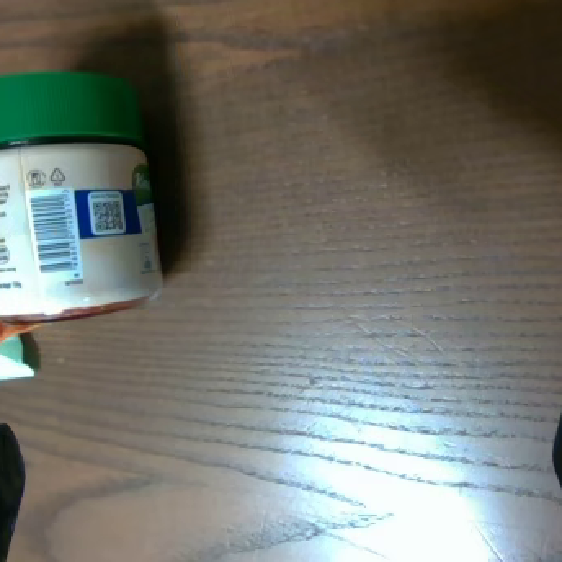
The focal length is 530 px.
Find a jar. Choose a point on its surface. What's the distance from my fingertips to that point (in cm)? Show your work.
Where the fingertips would meet: at (273, 460), depth ≈ 9.5 cm
Jar: at (56, 170), depth ≈ 18.0 cm
Ahead = object depth − fingertip depth = 18.0 − 9.5 = 8.5 cm
Right of the fingertips ≈ -7.4 cm
Down from the fingertips ≈ -6.7 cm
Total distance = √(ahead² + right² + down²) = √(8.5² + (-7.4)² + (-6.7)²) = 13.1 cm
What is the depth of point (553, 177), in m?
0.176
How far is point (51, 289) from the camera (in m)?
0.179
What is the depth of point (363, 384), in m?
0.208
